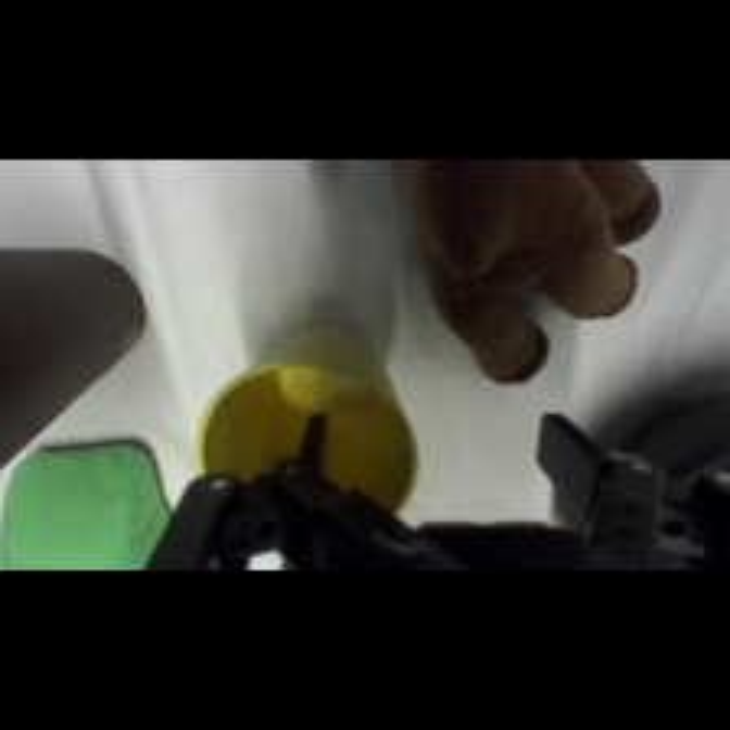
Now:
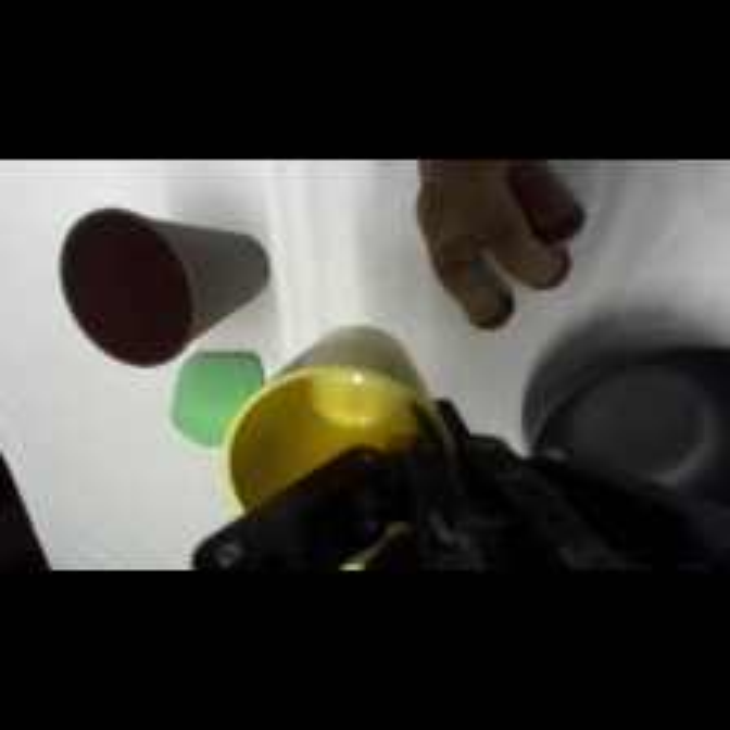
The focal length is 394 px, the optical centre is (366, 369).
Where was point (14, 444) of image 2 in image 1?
out of view
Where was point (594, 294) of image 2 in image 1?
[661, 319]
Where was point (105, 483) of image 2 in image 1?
out of view
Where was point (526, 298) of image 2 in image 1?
[562, 330]
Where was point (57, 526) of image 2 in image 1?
out of view
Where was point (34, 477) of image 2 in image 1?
out of view
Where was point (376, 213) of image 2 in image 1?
[320, 206]
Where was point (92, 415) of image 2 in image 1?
out of view
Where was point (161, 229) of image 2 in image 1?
out of view
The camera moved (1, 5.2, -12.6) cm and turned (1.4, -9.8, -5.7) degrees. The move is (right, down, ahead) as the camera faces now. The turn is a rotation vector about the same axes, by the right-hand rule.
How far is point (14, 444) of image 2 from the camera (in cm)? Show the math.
Same point in image 1: out of view, so can't triangulate
Depth ≈ 50.4 cm
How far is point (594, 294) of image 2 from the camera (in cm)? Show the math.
Same point in image 1: (661, 319)
Lens distortion: small
With the camera's turn undone = (661, 319) rotated by (-1.4, 9.8, 5.7) degrees = (786, 359)
Disparity in x = 786 - 594 = 192 px
Pixels from centre = 786 - 366 = 420 px
Depth = (focal length · move right - pixels from centre · move ahead) / disparity = (394 · 1 - 420 · (-12.6)) / 192 = (394 - (-5292)) / 192 = 5686 / 192 = 29.6 cm
